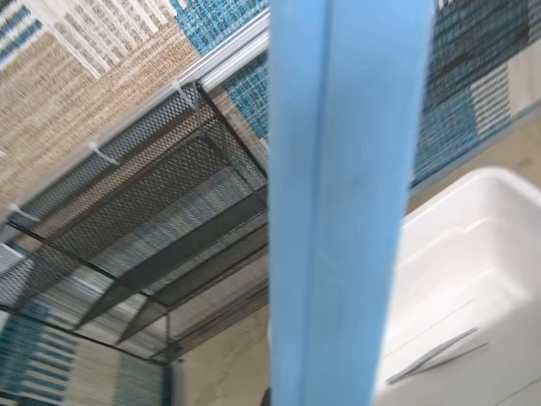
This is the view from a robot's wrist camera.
depth at point (480, 356):
379mm
depth offset point (498, 81) relative to point (493, 212):
189mm
deeper object, point (495, 46) vs point (197, 46):
Point (495, 46)
lens-to-point (474, 389) distance:
362mm
est. distance point (493, 212) to point (495, 46):
318mm
line length point (474, 389) to point (480, 356):
40mm
